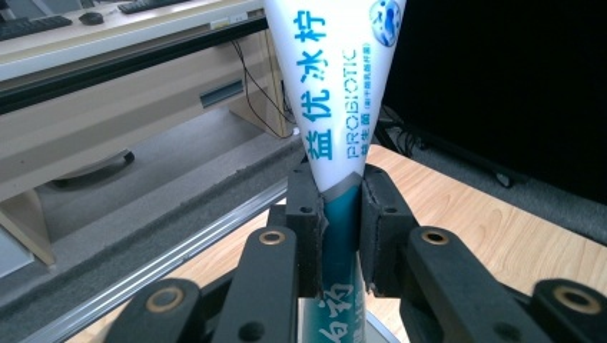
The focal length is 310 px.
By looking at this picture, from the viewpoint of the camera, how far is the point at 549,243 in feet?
1.231

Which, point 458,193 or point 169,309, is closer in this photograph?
point 169,309

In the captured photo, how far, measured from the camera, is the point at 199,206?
136.4 cm

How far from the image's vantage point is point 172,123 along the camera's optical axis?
1.296 meters

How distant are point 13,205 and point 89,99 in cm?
54.6

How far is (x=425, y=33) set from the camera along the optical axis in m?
1.141

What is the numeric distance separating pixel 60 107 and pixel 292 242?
4.160ft

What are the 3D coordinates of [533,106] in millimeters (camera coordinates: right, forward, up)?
(728, 978, 207)

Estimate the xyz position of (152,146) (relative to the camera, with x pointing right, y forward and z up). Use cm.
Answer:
(-88.0, 179.9, 14.7)

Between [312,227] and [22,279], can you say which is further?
[22,279]

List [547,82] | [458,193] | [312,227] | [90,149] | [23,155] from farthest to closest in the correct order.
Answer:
1. [90,149]
2. [23,155]
3. [547,82]
4. [458,193]
5. [312,227]

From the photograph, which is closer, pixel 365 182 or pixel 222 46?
pixel 365 182

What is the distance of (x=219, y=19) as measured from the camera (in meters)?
1.185

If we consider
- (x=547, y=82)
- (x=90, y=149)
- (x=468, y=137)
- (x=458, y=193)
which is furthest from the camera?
(x=468, y=137)

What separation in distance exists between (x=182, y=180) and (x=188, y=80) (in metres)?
0.500

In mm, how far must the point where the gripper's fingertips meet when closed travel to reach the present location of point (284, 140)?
1610

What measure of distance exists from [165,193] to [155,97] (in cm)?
46.6

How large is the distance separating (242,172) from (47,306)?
872 mm

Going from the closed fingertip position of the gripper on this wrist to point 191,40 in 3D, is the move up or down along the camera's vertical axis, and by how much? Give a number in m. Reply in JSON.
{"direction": "up", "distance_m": 0.426}

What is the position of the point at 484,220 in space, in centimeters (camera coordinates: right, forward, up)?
(24.1, 41.3, -6.6)

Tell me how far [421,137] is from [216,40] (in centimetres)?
96.5

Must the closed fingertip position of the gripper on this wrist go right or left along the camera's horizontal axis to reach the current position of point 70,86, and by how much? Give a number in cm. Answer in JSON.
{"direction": "left", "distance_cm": 65.0}

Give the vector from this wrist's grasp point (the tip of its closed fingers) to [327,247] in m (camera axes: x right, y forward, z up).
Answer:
(-0.003, -0.021, -0.015)

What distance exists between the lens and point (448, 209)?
43.6 cm

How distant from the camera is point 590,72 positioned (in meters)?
0.824

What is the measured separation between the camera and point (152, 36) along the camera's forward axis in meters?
1.058

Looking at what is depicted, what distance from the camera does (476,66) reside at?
1.052m
